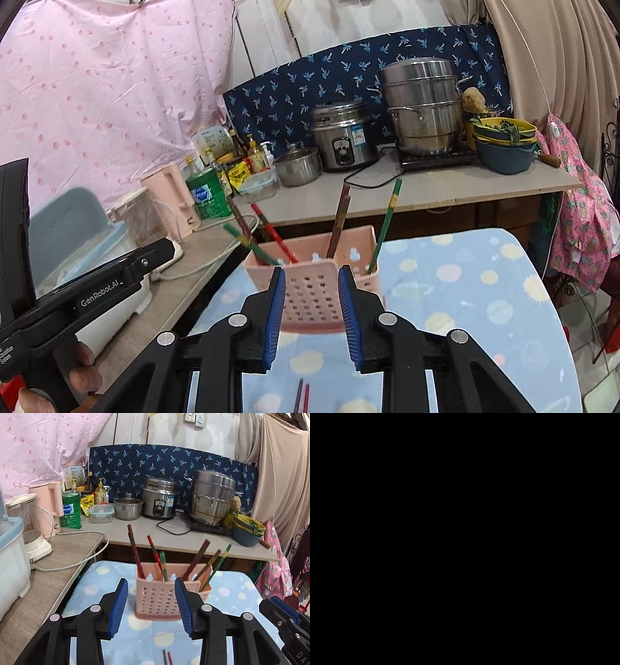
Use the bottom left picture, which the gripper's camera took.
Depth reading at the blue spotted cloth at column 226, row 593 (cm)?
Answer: 43.9
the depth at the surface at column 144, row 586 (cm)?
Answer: 28.3
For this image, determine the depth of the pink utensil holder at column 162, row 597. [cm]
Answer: 29.7
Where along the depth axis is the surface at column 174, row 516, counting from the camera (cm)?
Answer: 104.5
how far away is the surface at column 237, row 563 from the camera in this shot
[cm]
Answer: 79.0
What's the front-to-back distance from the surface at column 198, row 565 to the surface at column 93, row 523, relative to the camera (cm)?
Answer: 42.1
